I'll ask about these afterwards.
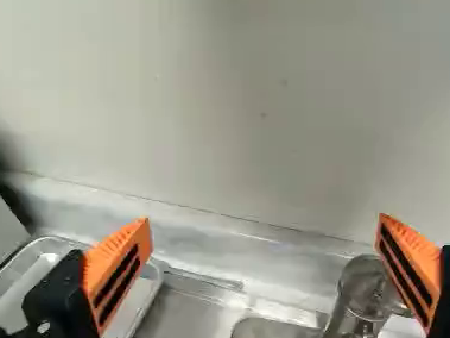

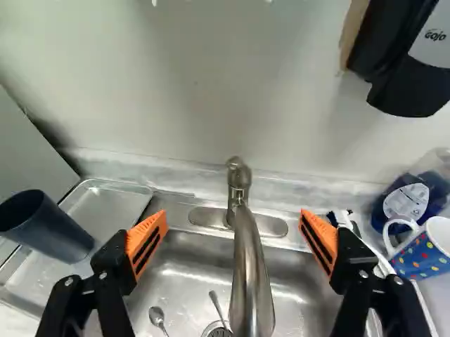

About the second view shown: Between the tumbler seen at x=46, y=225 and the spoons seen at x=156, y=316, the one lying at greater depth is the spoons.
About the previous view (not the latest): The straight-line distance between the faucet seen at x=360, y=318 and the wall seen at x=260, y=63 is 23.7 cm.
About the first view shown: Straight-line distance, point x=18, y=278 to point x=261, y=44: 48.9 cm.
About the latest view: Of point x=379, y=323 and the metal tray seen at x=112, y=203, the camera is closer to point x=379, y=323.
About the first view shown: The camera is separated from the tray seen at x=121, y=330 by 39.0 cm.
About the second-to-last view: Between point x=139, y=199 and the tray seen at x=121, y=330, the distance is 17.1 cm.
